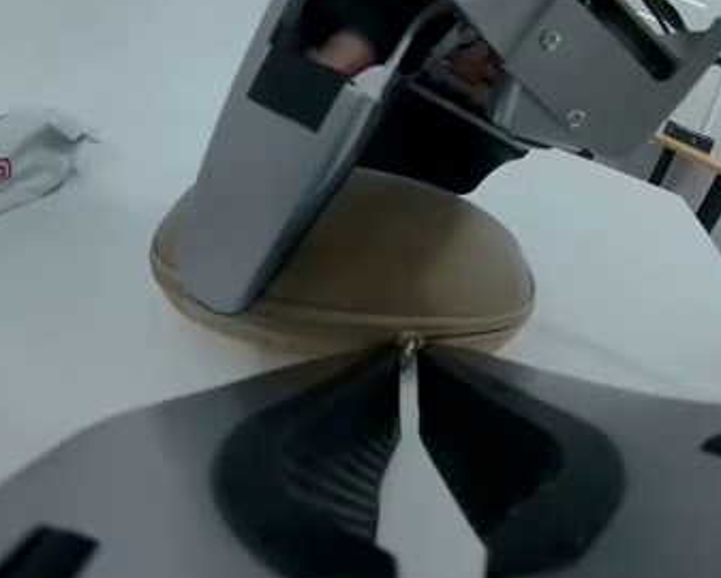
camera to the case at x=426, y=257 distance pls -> 10 centimeters.
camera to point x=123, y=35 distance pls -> 21 centimeters.
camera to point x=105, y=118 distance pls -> 25 centimeters.
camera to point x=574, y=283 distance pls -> 18 centimeters.
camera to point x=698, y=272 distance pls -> 20 centimeters.
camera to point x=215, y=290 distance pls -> 10 centimeters.
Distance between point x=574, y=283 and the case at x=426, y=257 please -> 14 centimeters.
